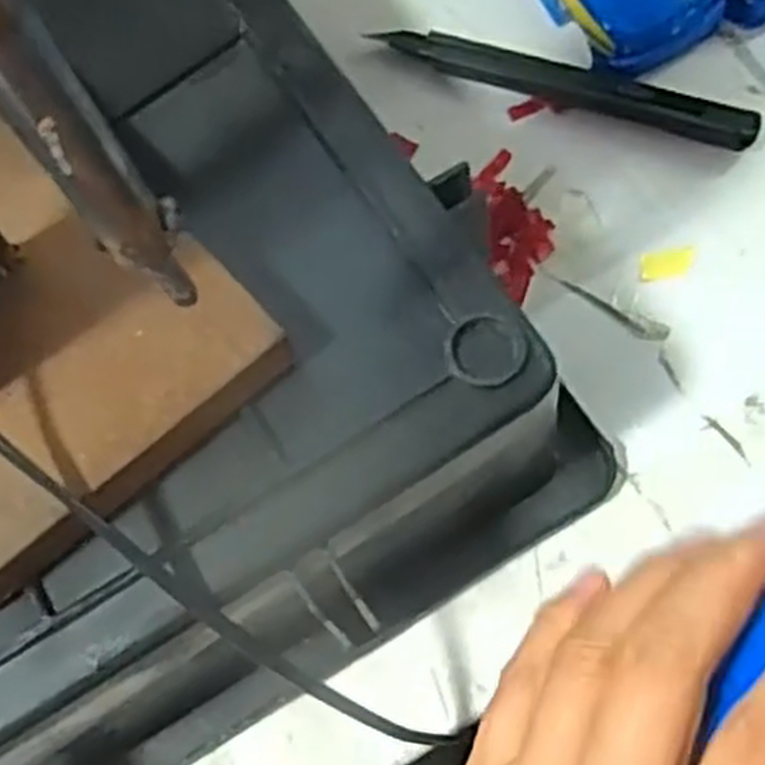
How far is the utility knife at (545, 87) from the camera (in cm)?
36.6
